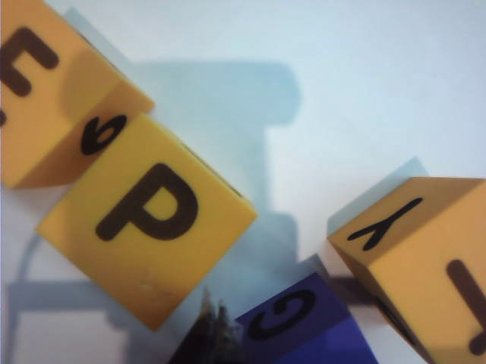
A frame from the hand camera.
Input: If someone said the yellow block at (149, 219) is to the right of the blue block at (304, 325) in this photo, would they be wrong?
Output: yes
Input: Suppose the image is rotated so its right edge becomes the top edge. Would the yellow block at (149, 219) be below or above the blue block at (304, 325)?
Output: below
